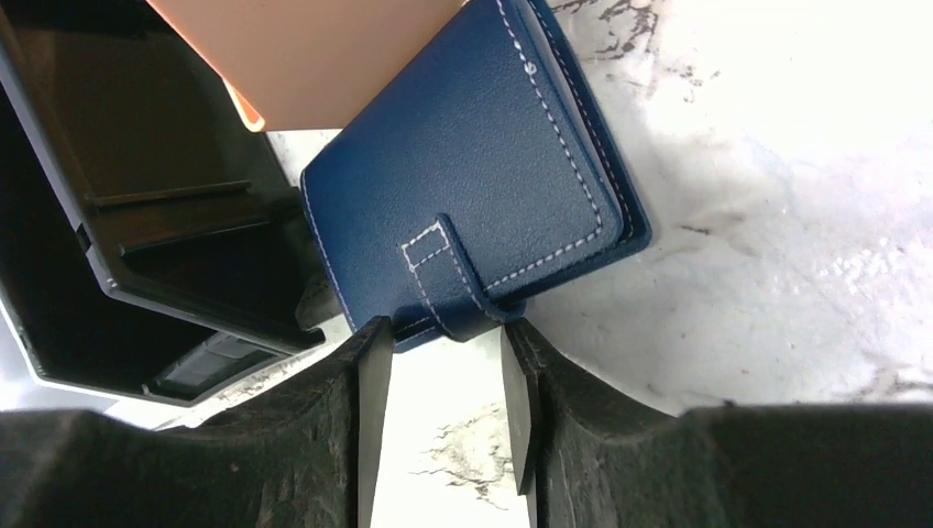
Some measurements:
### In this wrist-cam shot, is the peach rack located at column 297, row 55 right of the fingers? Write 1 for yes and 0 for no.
0

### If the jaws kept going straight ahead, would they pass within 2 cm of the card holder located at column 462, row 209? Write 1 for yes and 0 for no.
0

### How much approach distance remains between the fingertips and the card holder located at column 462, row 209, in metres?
Approximately 0.011 m.

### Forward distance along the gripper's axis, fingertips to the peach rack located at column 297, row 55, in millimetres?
Approximately 25 mm.

